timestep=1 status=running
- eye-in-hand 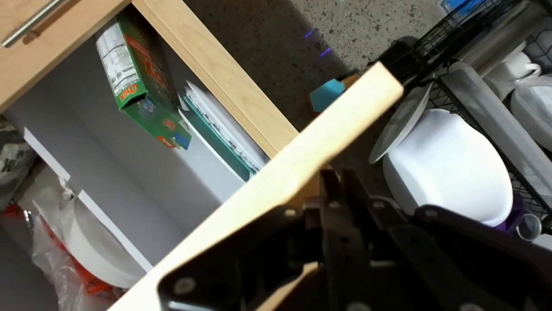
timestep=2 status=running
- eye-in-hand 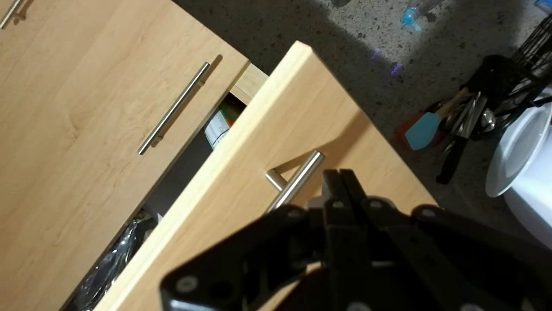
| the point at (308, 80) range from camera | 21.6 cm. |
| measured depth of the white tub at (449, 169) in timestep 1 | 60.2 cm. |
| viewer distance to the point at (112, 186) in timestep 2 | 59.8 cm. |
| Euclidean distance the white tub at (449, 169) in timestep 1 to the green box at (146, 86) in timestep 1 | 56.1 cm. |
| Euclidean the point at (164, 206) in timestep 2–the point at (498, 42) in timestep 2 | 86.4 cm. |
